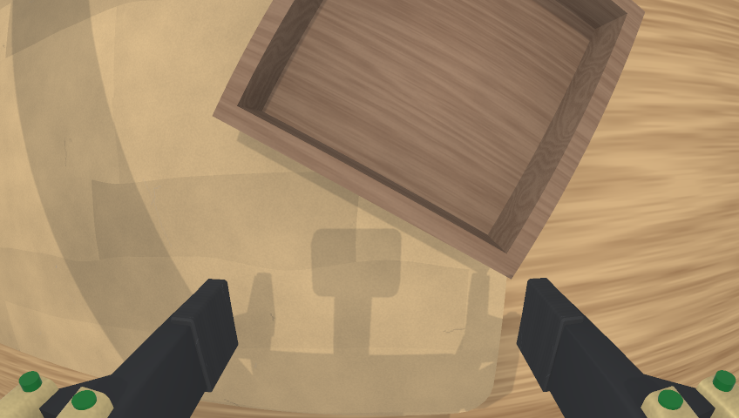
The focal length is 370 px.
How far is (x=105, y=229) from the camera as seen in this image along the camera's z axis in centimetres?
14.9

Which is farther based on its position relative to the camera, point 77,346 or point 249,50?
point 77,346

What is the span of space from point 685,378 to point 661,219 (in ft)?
0.371

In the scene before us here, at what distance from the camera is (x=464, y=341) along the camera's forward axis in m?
0.149

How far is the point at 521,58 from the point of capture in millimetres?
124

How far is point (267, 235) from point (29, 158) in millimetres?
152

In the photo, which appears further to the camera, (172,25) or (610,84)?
(172,25)

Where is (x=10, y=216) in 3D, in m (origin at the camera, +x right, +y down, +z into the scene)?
(-0.216, 0.004, 0.152)

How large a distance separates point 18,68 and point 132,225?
127 mm

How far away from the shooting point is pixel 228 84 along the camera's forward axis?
10.8cm

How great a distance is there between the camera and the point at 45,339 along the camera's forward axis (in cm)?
16.6

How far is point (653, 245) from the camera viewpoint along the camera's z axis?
14.0cm

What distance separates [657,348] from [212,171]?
23.6cm

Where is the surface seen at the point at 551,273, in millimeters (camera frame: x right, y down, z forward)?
(77, 28, 145)

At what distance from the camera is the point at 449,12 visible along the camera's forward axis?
0.123m

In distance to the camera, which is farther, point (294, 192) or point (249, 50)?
point (294, 192)

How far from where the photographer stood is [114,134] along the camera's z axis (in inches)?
5.52
